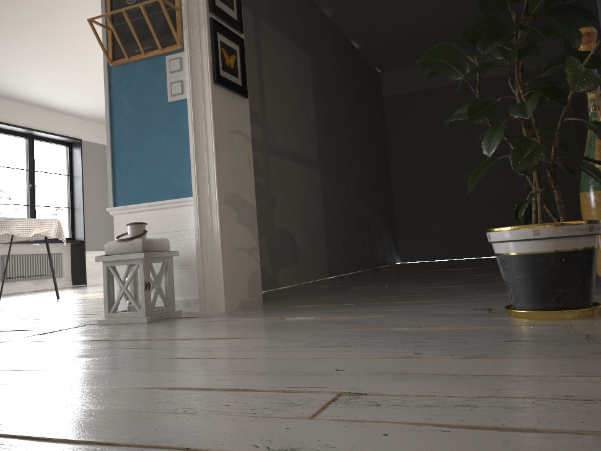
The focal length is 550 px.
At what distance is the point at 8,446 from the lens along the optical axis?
871 mm

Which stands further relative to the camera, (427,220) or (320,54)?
(427,220)

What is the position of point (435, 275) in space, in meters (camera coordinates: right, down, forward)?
(1.11, 0.40, 4.52)

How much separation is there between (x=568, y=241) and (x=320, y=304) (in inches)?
53.3

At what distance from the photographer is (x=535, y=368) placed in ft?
3.64

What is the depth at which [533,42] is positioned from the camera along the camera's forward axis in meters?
1.58

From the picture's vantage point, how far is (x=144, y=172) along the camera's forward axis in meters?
2.98

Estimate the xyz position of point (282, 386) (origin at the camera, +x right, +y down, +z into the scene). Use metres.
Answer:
(-0.04, 0.32, 1.11)

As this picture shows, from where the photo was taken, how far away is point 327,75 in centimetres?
606

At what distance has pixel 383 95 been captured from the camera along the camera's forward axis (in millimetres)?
8609

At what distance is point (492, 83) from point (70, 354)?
758cm

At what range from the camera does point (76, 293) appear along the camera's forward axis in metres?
6.40

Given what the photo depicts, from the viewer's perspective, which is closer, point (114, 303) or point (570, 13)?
point (570, 13)

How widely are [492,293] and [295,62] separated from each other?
3305mm

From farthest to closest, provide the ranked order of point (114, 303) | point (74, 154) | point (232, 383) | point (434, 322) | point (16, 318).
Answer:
1. point (74, 154)
2. point (16, 318)
3. point (114, 303)
4. point (434, 322)
5. point (232, 383)

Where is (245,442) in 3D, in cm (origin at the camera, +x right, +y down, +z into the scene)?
(-8, 31, 80)

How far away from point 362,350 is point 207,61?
6.31 ft

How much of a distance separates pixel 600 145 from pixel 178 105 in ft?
6.64

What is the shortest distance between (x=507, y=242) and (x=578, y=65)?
57cm

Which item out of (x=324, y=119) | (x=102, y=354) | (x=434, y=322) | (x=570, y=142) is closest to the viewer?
(x=102, y=354)

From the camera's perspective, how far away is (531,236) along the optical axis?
1.69 m

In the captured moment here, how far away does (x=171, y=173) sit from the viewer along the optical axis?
291 centimetres

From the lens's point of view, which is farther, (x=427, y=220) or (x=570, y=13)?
(x=427, y=220)
